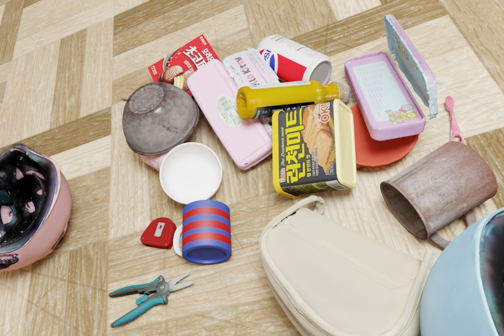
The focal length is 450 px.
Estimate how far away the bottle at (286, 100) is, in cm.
72.8
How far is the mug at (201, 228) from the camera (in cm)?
70.0
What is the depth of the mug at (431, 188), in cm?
57.9
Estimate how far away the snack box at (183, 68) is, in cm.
88.6
